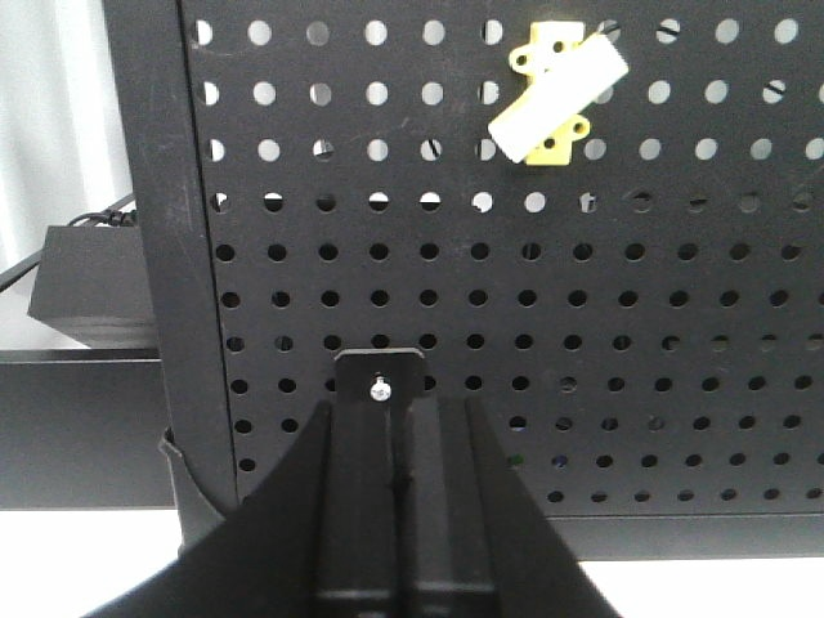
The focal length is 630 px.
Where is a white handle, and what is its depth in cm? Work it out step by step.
Position in the image: (558, 97)
Edge pixels: (539, 76), (572, 115)
Span in the image = sqrt((572 - 539)^2 + (115 - 76)^2) = 51 px
Physical span: about 1.4 cm
Distance = focal length * physical span / span in the image = 630 * 1.4 / 51 = 17.3 cm
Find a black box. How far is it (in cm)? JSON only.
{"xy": [90, 282], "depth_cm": 25.3}
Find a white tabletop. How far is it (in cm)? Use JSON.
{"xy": [721, 587], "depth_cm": 23.5}
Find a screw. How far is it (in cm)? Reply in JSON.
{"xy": [380, 392], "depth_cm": 21.0}
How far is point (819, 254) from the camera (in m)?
0.196
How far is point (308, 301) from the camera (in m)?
0.202
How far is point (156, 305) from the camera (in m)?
0.201
